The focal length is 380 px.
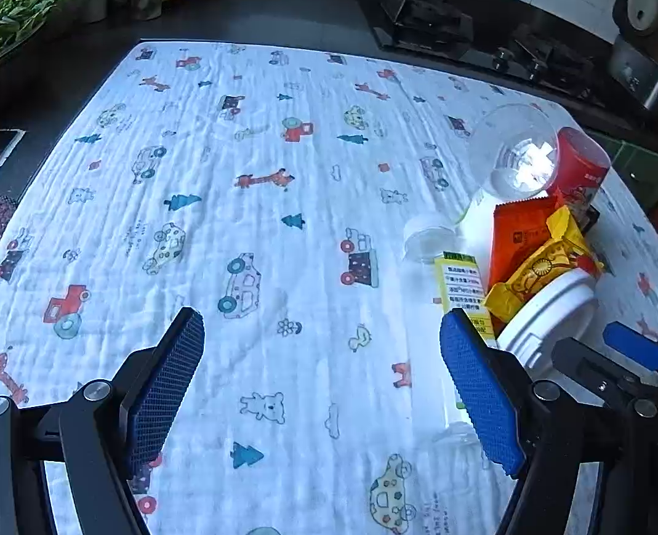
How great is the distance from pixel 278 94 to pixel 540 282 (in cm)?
36.0

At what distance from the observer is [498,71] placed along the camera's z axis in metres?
0.669

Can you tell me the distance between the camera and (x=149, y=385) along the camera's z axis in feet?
0.269

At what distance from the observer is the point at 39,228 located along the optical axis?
0.250 metres

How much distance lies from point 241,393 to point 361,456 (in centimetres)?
8.0

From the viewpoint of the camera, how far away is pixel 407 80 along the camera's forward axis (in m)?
0.502

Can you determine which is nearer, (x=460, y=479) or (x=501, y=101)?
(x=460, y=479)

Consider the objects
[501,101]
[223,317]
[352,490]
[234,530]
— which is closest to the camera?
[234,530]

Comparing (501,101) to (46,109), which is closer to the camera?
(46,109)

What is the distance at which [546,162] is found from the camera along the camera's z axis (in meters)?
0.217

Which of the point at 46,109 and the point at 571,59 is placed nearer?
the point at 46,109

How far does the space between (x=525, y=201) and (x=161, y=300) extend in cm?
24.9

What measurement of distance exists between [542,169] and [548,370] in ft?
0.502

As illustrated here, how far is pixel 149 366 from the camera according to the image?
8.8cm

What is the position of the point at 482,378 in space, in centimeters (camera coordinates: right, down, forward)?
(3.8, 2.8, 8.6)

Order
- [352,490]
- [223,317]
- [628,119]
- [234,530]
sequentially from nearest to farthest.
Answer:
[234,530] → [352,490] → [223,317] → [628,119]

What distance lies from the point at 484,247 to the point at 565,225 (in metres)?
0.066

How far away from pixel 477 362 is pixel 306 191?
0.262 m

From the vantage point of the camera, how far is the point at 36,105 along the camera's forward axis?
1.147 ft

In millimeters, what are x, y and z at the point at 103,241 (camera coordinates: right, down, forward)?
(-175, -15, 259)

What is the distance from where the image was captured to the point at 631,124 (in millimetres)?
743

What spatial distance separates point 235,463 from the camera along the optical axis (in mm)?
192

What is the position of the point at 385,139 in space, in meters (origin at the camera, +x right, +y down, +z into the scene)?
(0.063, -0.139, 0.397)
